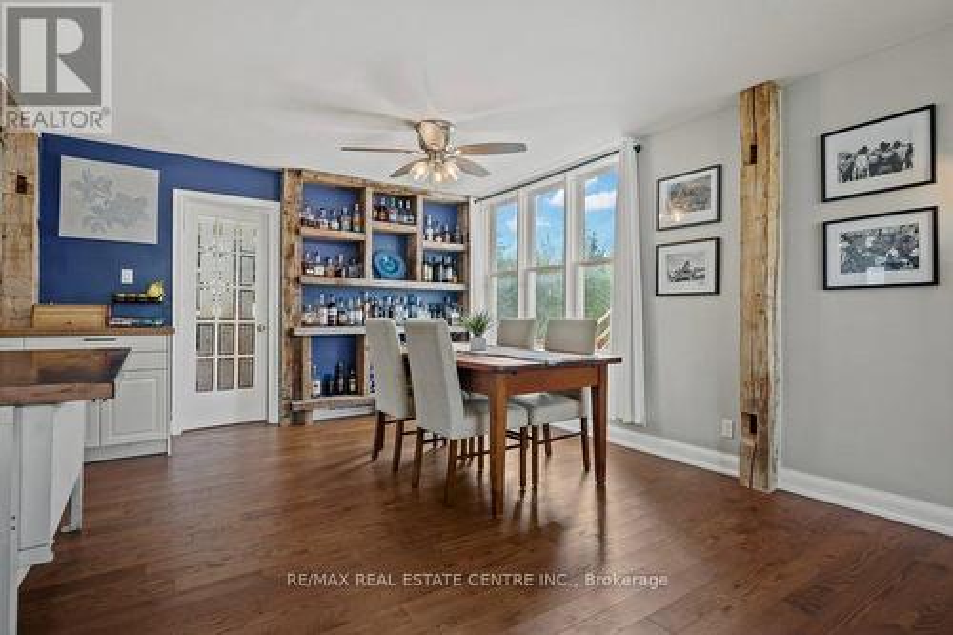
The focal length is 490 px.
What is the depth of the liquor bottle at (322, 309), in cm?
484.8
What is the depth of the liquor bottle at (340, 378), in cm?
499.6
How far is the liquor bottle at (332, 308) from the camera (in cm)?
491.0
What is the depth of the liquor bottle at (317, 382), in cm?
485.2
